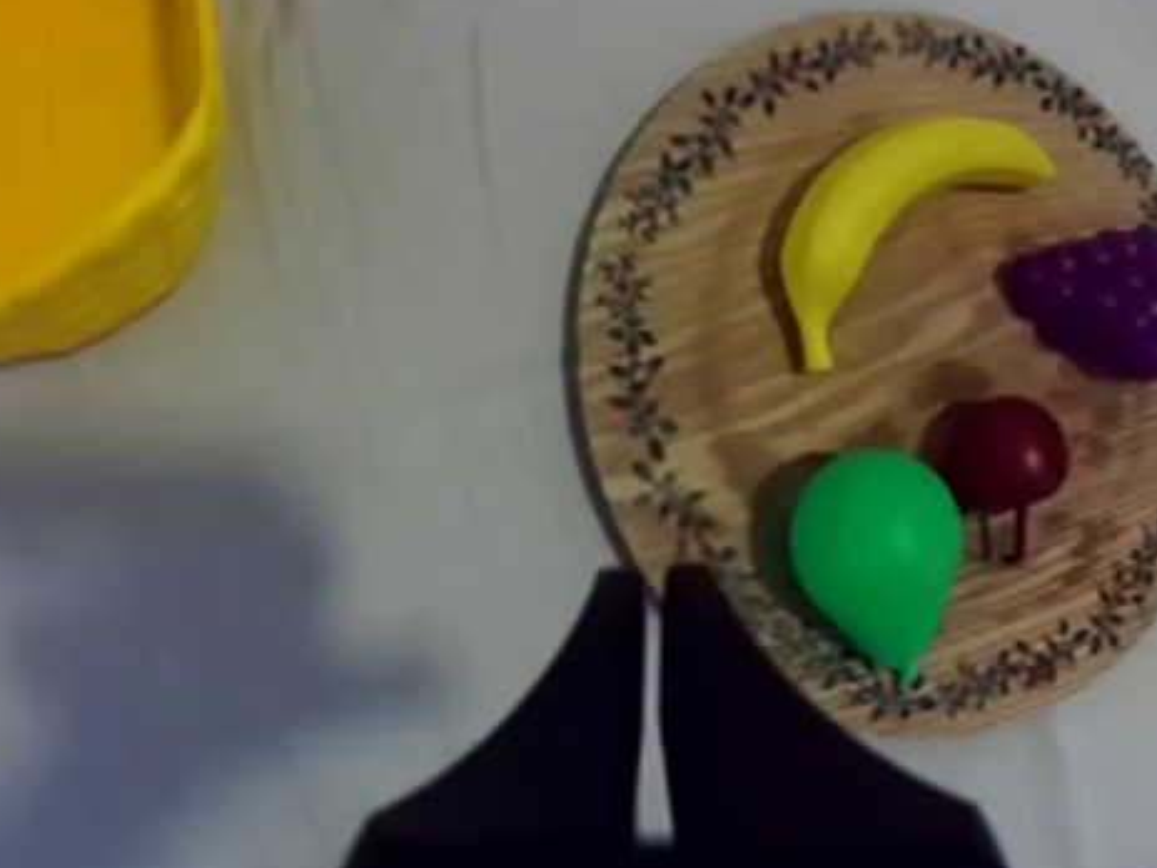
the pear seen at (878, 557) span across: 0.066 meters
